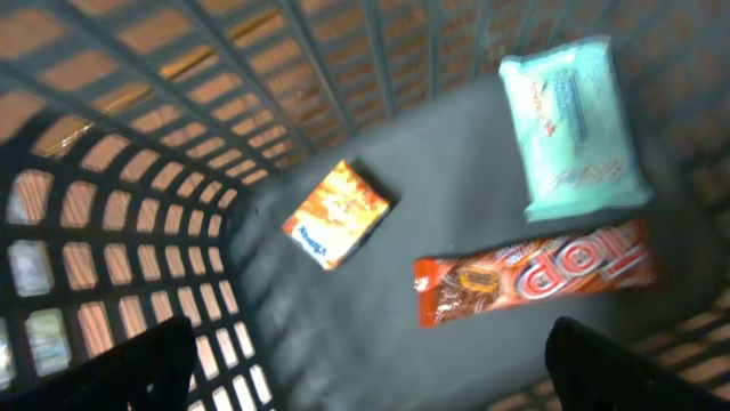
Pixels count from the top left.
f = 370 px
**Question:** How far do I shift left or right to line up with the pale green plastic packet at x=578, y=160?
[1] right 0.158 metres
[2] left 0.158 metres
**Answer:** 1

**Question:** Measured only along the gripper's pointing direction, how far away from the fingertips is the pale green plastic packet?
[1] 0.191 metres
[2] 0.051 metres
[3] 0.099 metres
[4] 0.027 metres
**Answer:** 1

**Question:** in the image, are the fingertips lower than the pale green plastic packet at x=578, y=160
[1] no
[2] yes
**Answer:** 2

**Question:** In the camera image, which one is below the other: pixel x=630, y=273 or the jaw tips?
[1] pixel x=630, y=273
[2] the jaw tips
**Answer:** 2

